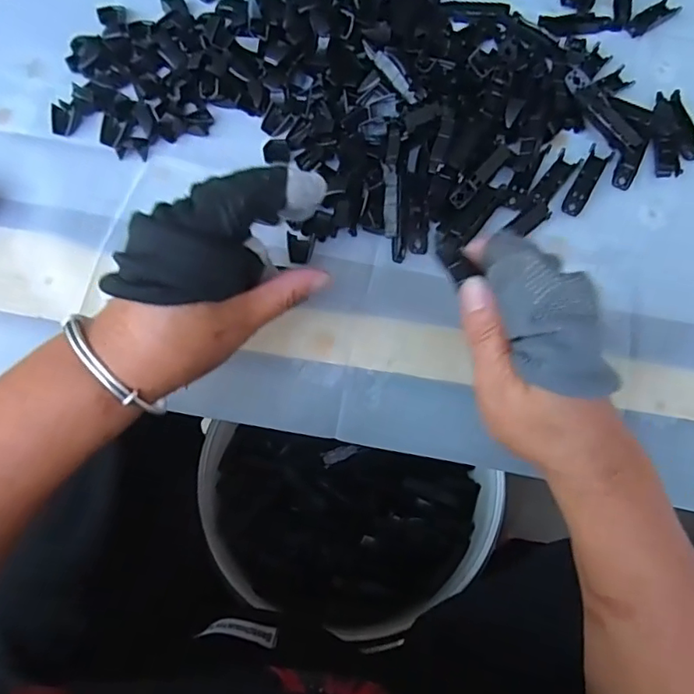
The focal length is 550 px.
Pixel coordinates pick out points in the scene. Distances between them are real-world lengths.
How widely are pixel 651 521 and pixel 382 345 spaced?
18.2cm

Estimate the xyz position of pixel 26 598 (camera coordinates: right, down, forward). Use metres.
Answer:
(-0.212, 0.168, 0.383)

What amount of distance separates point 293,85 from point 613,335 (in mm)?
305

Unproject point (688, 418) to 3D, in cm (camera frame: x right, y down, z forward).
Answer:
(21.6, 4.5, 33.0)

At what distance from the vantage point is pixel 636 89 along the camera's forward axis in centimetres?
42.5

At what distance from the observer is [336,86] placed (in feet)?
1.411

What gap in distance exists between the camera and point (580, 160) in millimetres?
400

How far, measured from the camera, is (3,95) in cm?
44.3

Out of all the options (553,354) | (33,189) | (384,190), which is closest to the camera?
(553,354)

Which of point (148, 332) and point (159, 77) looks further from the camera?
point (159, 77)

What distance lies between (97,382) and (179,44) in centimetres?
32.2

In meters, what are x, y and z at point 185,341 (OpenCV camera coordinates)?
(-0.075, -0.003, 0.265)

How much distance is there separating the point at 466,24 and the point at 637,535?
412mm

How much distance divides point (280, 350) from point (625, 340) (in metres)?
0.227

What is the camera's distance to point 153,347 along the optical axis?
26.1cm

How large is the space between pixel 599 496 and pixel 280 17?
1.364ft

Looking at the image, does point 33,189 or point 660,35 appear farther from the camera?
point 660,35

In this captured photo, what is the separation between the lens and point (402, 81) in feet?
1.339

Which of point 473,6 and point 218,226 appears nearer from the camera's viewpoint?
point 218,226

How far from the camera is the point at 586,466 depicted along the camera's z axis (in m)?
0.253

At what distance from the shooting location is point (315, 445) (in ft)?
1.895

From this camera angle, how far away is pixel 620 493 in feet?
0.831

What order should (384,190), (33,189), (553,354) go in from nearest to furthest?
(553,354)
(384,190)
(33,189)
